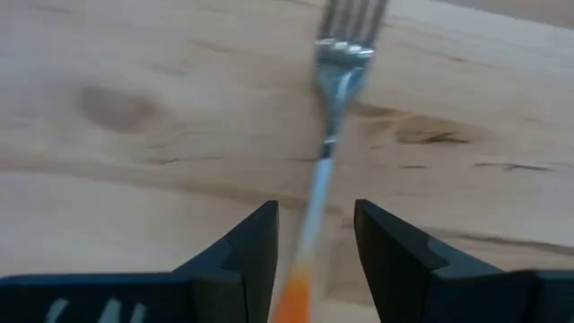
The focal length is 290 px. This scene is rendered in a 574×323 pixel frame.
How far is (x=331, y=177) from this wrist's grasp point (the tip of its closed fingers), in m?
0.02

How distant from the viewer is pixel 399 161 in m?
0.12

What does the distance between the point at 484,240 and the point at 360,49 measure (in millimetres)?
99

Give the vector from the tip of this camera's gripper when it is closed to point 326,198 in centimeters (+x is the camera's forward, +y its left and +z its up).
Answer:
(1.5, -0.4, 0.3)

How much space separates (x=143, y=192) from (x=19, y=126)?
5.8 centimetres

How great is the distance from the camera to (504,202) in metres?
0.12

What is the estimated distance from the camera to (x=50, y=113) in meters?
0.12

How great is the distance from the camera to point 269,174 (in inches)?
4.86

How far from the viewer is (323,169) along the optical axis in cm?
12.2

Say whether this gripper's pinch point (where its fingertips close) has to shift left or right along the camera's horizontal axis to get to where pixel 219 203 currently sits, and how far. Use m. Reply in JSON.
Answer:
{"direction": "left", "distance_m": 0.042}

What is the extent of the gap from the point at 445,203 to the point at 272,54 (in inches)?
3.80

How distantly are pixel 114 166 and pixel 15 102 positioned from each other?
46mm

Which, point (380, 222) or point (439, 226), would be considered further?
point (439, 226)

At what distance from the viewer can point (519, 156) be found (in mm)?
122

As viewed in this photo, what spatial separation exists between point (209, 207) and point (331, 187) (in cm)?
5.3

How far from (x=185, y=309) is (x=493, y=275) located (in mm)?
45

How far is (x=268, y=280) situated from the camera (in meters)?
0.08

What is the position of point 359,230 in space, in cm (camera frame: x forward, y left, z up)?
(10.0, -2.3, -2.3)

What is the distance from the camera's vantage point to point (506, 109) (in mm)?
120

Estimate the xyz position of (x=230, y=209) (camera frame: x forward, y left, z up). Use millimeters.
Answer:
(125, 26, -20)

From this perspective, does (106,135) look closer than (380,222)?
No

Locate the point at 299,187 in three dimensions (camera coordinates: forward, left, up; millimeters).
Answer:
(124, -3, -10)

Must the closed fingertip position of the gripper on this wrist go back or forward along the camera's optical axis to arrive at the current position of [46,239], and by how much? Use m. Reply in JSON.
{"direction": "forward", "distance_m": 0.019}

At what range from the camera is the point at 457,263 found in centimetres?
6.2
